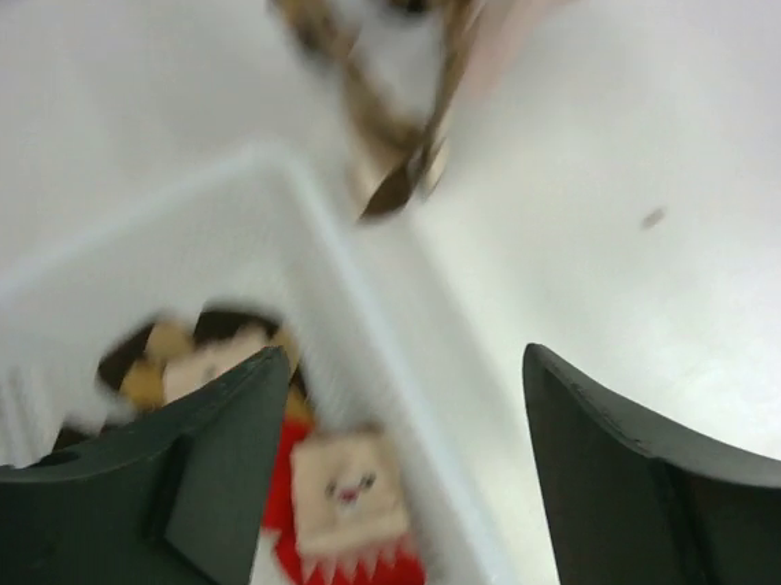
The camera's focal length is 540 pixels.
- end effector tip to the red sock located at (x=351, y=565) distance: 25 cm
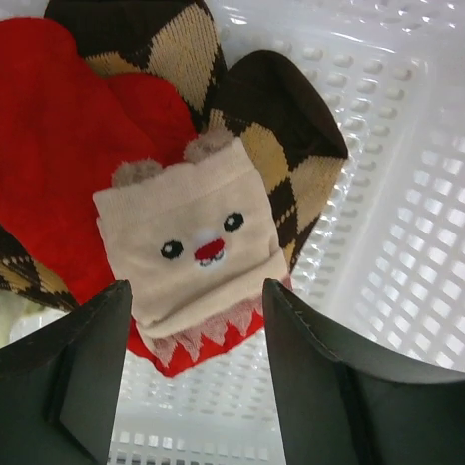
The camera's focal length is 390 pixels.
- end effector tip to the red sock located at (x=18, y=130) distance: 9 cm
